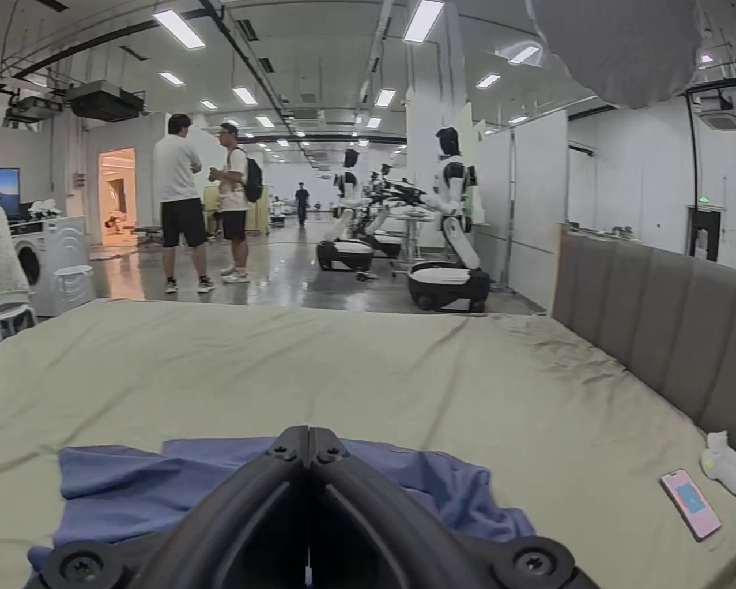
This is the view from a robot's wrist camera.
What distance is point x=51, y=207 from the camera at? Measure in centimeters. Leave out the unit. 186.4
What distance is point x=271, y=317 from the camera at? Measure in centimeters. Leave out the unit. 109.0
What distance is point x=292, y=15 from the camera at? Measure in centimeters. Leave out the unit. 526.7
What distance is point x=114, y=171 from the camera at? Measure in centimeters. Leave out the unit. 592.2
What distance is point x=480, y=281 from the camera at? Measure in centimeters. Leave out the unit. 273.5
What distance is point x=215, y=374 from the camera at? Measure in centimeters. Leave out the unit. 67.5
